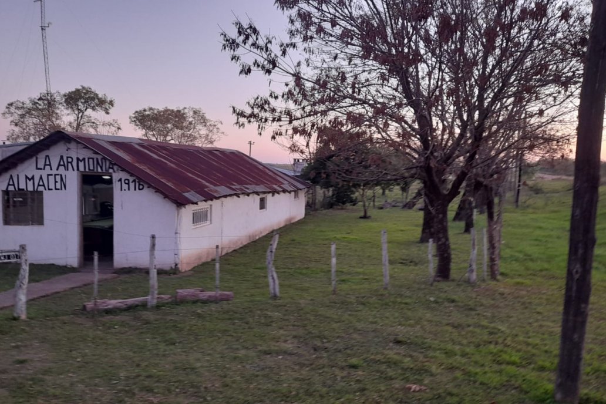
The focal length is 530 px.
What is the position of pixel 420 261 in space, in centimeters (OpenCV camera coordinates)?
(350, 176, 1578)

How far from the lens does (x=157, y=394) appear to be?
17.0 feet

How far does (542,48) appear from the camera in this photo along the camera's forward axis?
9.75m

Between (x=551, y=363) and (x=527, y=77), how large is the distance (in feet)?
18.5

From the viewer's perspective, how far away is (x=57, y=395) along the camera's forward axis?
506cm

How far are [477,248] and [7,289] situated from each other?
46.2 feet

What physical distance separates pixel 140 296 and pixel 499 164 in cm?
784

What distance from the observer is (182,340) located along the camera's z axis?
704 centimetres

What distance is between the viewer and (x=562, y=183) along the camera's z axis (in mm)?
25438

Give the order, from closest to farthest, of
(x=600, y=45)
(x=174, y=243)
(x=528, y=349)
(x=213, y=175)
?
(x=600, y=45), (x=528, y=349), (x=174, y=243), (x=213, y=175)

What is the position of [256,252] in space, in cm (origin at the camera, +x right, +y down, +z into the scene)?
(-162, 175, 1838)

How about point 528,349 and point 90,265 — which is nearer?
point 528,349

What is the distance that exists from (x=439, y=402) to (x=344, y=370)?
3.91 feet

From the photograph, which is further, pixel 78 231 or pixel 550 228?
pixel 550 228

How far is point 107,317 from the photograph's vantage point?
26.8 feet

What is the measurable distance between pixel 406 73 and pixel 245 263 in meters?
8.07

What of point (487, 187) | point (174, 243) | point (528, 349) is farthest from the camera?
point (174, 243)

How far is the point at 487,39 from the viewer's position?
9156 mm

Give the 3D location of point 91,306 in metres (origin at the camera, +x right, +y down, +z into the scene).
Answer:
(-3.39, 1.67, 8.46)

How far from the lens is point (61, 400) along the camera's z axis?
4953 mm

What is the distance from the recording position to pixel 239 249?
19.2 m

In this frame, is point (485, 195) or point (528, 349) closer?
point (528, 349)

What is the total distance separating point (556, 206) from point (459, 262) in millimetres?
24569
